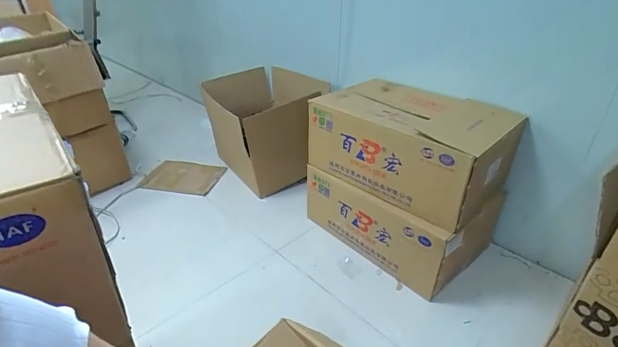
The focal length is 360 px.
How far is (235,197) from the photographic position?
186.4 cm

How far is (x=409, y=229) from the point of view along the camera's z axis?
1.224m

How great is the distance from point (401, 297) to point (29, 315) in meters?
1.267

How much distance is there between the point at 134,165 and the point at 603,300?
7.581 feet

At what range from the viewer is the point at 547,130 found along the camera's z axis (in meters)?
1.251

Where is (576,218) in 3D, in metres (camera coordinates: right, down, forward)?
(0.949, 0.161, 1.271)

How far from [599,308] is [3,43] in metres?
2.241

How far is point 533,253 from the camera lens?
54.94 inches

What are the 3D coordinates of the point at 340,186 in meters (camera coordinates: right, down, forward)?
(0.128, 0.053, 1.454)

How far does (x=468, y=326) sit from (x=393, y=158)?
0.614m

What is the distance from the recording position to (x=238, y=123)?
68.23 inches

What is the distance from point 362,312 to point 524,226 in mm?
711

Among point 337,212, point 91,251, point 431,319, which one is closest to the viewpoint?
point 91,251

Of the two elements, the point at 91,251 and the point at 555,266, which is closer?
the point at 91,251

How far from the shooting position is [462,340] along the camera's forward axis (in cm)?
117.3

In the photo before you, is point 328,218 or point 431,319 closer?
point 431,319

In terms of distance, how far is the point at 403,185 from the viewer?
1250 millimetres

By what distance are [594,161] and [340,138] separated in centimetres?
85.7

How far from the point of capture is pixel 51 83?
60.58 inches

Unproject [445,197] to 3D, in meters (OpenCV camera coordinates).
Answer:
(0.429, 0.076, 1.127)

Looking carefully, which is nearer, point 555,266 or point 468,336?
point 468,336

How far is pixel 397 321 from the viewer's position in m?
1.300

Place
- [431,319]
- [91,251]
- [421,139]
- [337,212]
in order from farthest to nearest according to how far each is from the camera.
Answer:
[337,212] > [431,319] > [421,139] > [91,251]
